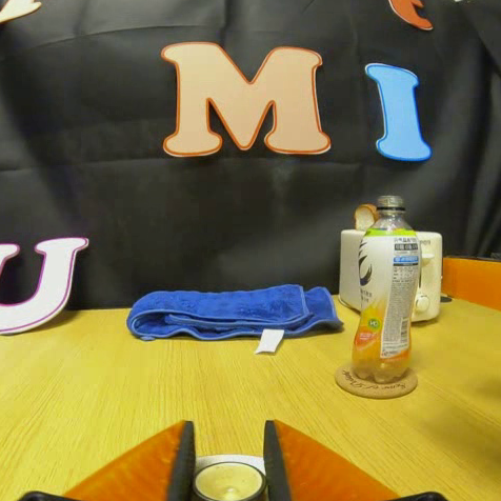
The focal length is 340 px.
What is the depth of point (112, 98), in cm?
57.8
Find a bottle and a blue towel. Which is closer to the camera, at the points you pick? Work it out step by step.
Bottle: pixel (388, 246), depth ≈ 25.8 cm
Blue towel: pixel (239, 313), depth ≈ 50.8 cm
Depths: 25.8 < 50.8
Closer to the camera: bottle
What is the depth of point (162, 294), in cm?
58.9
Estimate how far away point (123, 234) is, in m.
0.666
